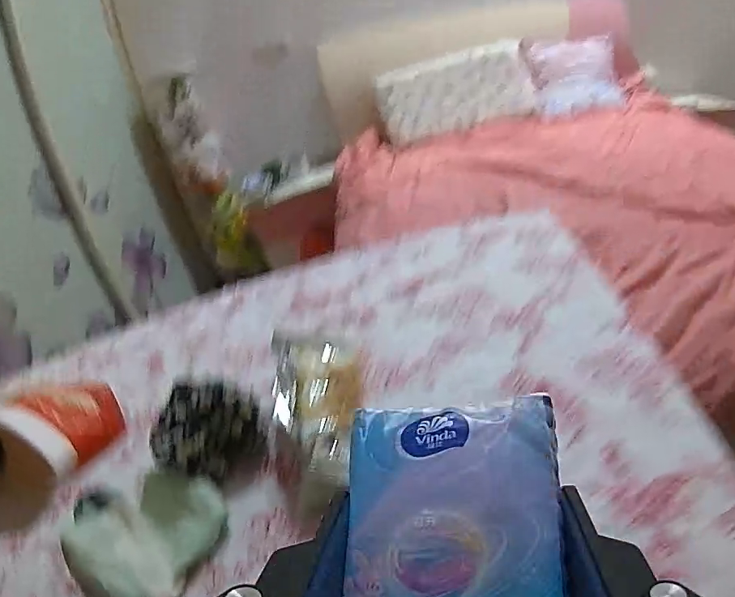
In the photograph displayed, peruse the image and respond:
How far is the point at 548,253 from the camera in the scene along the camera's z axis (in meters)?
0.417

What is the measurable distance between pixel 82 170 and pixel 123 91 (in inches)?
25.59

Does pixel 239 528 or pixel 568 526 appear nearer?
pixel 568 526

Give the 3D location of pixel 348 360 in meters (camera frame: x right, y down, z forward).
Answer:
(-0.013, 0.040, 0.331)

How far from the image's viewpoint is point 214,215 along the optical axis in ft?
7.447

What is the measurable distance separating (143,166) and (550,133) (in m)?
1.767

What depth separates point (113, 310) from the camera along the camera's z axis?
5.585 feet

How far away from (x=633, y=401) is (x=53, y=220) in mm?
1764

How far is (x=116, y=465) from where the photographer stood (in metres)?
0.344

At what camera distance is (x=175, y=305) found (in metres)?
2.146

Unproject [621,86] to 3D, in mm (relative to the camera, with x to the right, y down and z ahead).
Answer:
(1135, -1062, 2015)

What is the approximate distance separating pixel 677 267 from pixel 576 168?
680 millimetres

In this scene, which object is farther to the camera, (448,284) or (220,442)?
(448,284)

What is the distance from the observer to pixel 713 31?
2000 mm

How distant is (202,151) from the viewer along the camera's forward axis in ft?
7.112

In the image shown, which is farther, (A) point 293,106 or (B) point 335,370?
(A) point 293,106

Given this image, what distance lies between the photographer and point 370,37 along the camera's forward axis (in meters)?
2.080

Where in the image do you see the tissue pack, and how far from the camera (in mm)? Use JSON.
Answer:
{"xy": [455, 540], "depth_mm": 92}
